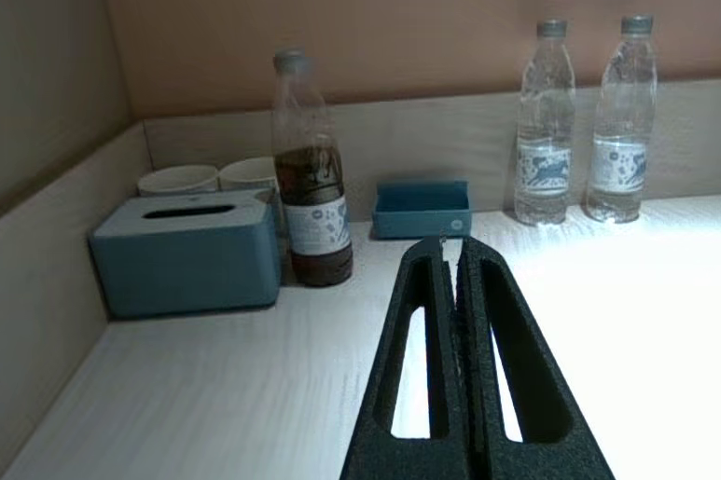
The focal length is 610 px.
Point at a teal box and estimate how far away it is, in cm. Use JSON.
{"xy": [185, 248], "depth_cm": 55.8}
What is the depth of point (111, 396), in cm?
48.8
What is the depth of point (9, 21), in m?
0.479
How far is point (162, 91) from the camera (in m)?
0.706
